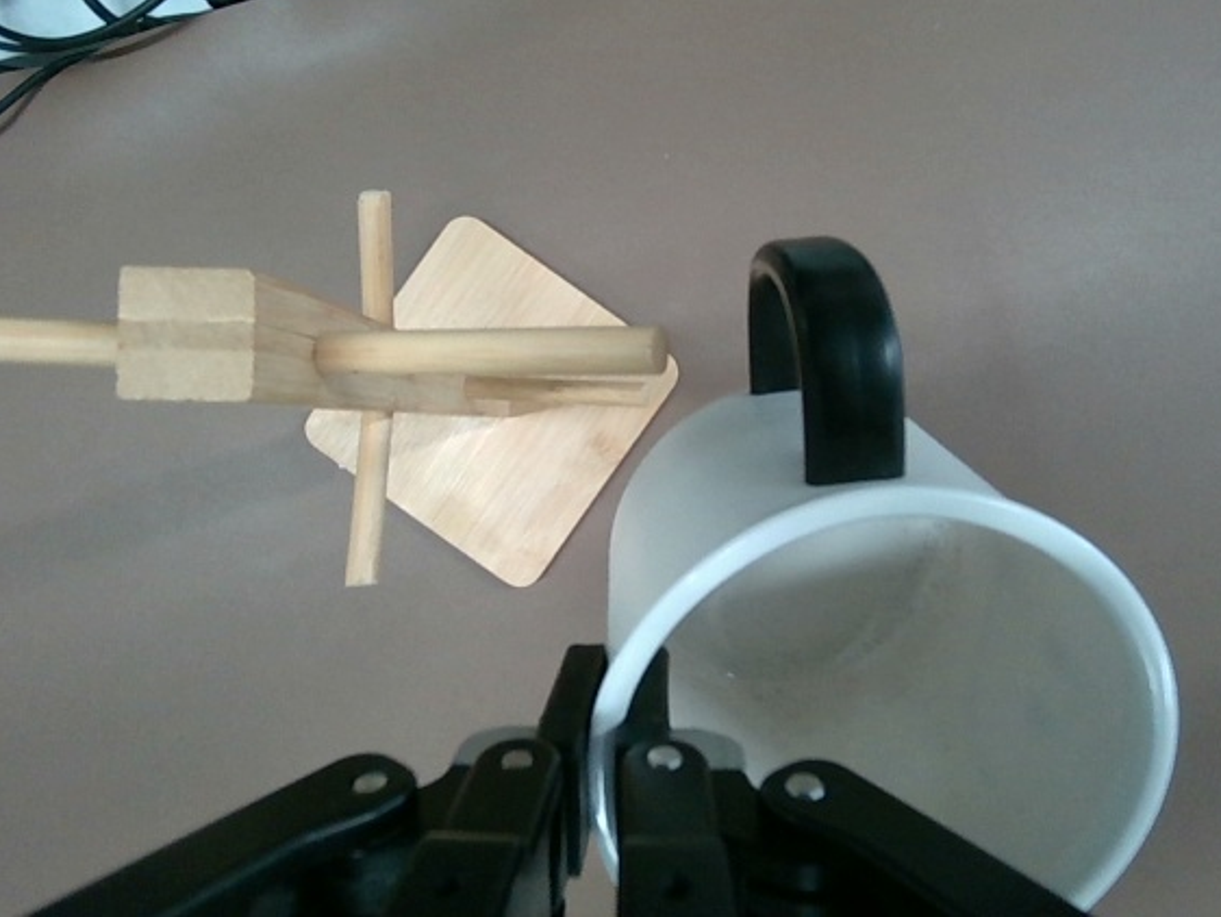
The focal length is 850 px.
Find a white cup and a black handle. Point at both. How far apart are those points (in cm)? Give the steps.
White cup: at (920, 681), depth ≈ 20.1 cm
Black handle: at (831, 355), depth ≈ 12.6 cm
Difference in the image plane ≈ 8.2 cm
Depth difference = 20.1 - 12.6 = 7.5 cm
Straight-line distance = √(difference in the image plane² + depth difference²) = √(8.2² + 7.5²) = 11.1 cm
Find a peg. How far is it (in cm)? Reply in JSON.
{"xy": [496, 348], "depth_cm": 18.0}
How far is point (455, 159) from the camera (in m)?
0.498
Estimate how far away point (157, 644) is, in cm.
48.5
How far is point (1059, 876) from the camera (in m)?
0.151
